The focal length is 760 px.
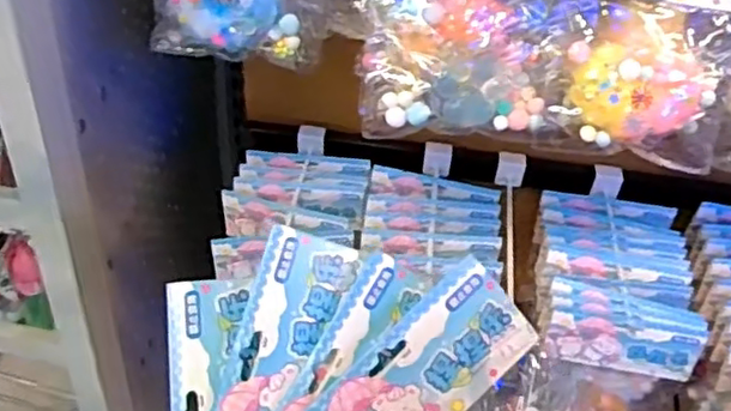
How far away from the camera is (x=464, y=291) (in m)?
0.38

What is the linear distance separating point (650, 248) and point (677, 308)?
6.6 cm

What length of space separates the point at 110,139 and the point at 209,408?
0.39 metres

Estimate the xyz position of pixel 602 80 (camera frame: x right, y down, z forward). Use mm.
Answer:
(143, -76, 456)

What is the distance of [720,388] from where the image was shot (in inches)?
26.06

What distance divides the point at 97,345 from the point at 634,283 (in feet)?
1.56

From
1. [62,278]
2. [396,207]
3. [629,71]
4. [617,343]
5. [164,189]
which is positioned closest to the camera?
[629,71]

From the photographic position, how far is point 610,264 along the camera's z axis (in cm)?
68.6

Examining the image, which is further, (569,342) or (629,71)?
(569,342)

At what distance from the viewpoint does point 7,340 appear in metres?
0.70

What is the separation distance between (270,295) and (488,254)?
347 mm

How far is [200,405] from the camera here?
0.37m

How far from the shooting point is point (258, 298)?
0.38 metres

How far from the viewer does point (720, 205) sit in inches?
29.22

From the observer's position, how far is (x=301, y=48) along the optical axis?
533mm

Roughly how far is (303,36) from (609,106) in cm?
21.5

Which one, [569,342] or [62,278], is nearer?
[62,278]

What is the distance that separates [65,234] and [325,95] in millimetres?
298

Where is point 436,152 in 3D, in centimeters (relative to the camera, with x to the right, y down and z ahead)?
(7.1, -5.4, 75.5)

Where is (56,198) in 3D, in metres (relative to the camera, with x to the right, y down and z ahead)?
(-0.218, -0.006, 0.536)

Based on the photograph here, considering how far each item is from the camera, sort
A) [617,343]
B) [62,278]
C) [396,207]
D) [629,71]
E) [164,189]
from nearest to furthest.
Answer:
[629,71] → [62,278] → [617,343] → [396,207] → [164,189]

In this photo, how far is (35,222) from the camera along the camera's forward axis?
0.56m

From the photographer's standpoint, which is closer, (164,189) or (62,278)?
(62,278)
